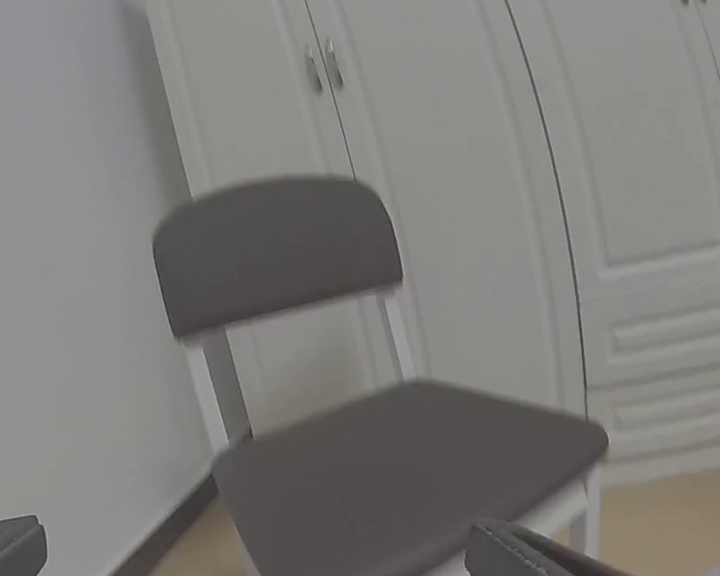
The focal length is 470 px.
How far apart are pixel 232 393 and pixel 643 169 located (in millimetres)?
1175

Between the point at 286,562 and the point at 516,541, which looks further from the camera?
the point at 286,562

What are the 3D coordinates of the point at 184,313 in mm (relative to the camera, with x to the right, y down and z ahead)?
(-239, 35, 609)

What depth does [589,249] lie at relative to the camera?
93.2cm

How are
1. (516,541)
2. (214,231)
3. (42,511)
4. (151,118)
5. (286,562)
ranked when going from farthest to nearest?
(151,118) → (42,511) → (214,231) → (286,562) → (516,541)

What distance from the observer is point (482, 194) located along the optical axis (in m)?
0.95

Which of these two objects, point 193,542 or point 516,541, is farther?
point 193,542

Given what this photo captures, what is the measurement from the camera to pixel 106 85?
113.3 cm

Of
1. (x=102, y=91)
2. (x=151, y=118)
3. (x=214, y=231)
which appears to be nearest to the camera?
(x=214, y=231)

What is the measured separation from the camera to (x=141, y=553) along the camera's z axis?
92.1 cm

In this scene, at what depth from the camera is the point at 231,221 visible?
656 mm

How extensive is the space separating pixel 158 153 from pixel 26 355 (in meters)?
0.81

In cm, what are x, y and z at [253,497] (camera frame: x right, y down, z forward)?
(-10.9, 23.0, 47.5)

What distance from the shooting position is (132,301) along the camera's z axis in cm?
109.3

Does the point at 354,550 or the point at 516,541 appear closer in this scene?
the point at 516,541

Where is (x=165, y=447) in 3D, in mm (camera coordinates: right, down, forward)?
(-498, 423, 1114)

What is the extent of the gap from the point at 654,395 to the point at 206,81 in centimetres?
122.7

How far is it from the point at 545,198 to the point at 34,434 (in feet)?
3.64

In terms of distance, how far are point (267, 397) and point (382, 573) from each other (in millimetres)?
826

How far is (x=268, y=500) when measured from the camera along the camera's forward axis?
18.30 inches

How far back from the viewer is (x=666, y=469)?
3.241ft

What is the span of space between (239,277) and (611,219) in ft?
2.42

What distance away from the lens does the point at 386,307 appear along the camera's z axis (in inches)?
31.17
